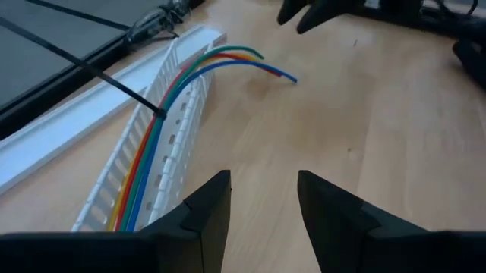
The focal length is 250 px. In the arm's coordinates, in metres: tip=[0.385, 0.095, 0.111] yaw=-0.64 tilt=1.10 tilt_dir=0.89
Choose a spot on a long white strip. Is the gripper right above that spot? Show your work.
Long white strip: at (31, 147)
Where the gripper would land: (247, 260)
Gap right in the picture ≈ -0.218 m
Gap up in the picture ≈ 0.099 m
Picture right, in the arm's axes = (cos(yaw), sin(yaw)) = (cos(-0.64), sin(-0.64)) = (0.802, -0.597)
Picture up, in the arm's axes = (-sin(yaw), cos(yaw)) = (0.597, 0.802)
Move = gap right × picture right + gap up × picture up = -0.218 × (0.802, -0.597) + 0.099 × (0.597, 0.802) = (-0.116, 0.210) m
Goal = tip + move = (0.385, 0.095) + (-0.116, 0.210) = (0.269, 0.305) m
Distance to move = √((-0.116)² + 0.210²) = 0.240 m
Lined up (within 0.02 m)? 0.240 ≥ 0.02, so no
